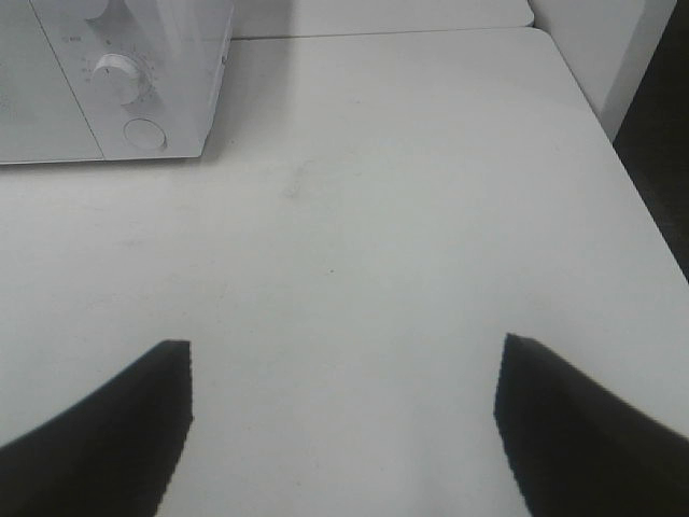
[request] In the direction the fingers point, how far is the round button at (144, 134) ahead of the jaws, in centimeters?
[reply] The axial distance from the jaws to the round button at (144, 134) is 39.9 cm.
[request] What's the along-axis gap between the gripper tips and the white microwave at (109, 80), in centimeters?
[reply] For the fingertips to be even with the white microwave at (109, 80), the arm must advance 35.3 cm.
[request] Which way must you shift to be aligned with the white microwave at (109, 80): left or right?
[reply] In the photo, the white microwave at (109, 80) is found to the left of the gripper.
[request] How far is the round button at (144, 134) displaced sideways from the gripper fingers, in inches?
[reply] The TCP must translate sideways to align with the round button at (144, 134), by 6.9 in to the left.
